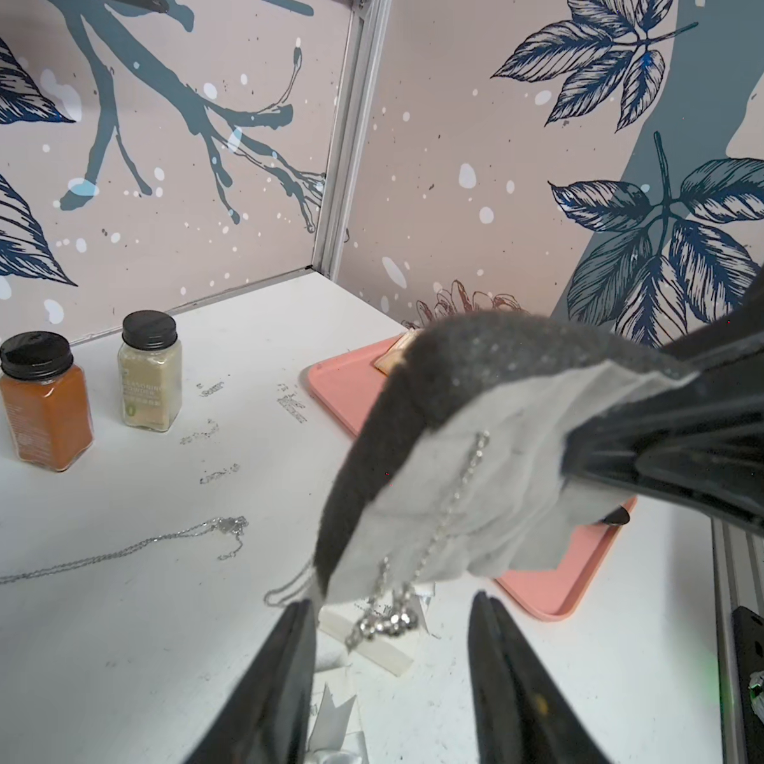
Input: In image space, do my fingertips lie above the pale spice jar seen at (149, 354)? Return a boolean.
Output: False.
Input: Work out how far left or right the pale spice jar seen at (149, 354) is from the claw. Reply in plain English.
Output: The lateral move that lines the hand up with the pale spice jar seen at (149, 354) is 21.3 cm left.
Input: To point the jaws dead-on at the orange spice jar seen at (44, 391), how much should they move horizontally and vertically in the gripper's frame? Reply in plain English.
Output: The alignment correction needed for the orange spice jar seen at (44, 391) in the gripper's own frame is 26.1 cm left and 6.8 cm down.
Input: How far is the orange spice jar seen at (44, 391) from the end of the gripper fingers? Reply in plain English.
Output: The Euclidean distance from the gripper fingertips to the orange spice jar seen at (44, 391) is 34.8 cm.
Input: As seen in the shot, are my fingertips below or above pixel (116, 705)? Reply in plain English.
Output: In the shot, the fingertips are above pixel (116, 705).
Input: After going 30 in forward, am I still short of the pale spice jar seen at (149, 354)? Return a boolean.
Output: false
